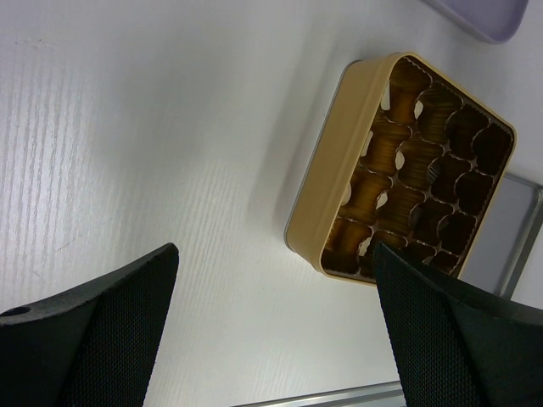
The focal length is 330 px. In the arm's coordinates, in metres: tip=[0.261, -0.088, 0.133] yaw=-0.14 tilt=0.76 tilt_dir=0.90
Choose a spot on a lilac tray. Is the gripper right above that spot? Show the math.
Lilac tray: at (493, 20)
Going straight down, the gripper lands at: (204, 194)
Gap right in the image ≈ 0.304 m
Gap up in the image ≈ 0.155 m
Image right, in the arm's axes = (cos(yaw), sin(yaw)) = (cos(-0.14), sin(-0.14)) = (0.990, -0.140)
Image up, in the arm's axes = (-sin(yaw), cos(yaw)) = (0.140, 0.990)
Move = gap right * image right + gap up * image up = 0.304 * (0.990, -0.140) + 0.155 * (0.140, 0.990) = (0.323, 0.111) m
Goal = tip + move = (0.261, -0.088) + (0.323, 0.111) = (0.584, 0.023) m
Distance to move = sqrt(0.323^2 + 0.111^2) = 0.342 m
Lined up (within 0.02 m)? 0.342 >= 0.02, so no
